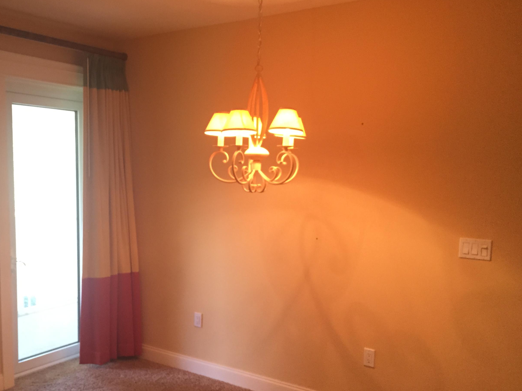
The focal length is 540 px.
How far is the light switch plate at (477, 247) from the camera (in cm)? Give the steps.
Edge pixels: (459, 247), (491, 249)
Real size ≈ 18.1 cm
Size in pixels = √((491 - 459)² + (249 - 247)²) = 32 px
Depth = focal length × real size / size in pixels = 540 × 18.1 / 32 = 305.4 cm
